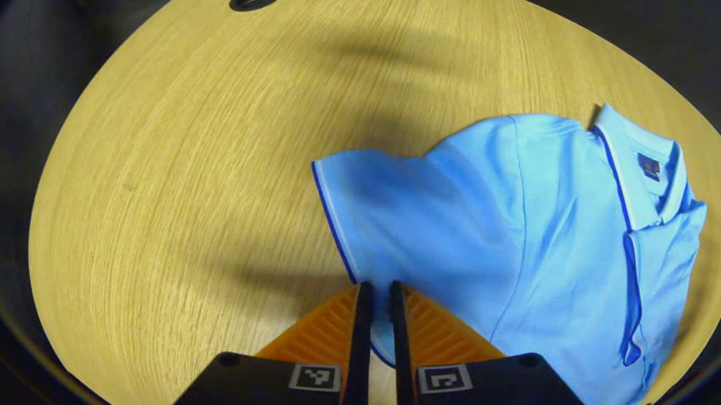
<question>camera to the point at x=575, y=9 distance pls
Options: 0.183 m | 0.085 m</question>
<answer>0.183 m</answer>
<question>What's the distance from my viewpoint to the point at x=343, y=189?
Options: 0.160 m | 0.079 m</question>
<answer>0.160 m</answer>
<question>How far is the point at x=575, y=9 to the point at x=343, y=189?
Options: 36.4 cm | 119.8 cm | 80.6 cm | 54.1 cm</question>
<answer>36.4 cm</answer>
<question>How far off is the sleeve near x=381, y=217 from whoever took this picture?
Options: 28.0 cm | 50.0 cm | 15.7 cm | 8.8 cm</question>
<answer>15.7 cm</answer>
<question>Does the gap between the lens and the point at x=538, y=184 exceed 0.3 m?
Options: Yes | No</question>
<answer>No</answer>
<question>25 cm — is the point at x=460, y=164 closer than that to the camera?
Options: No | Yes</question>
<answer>Yes</answer>
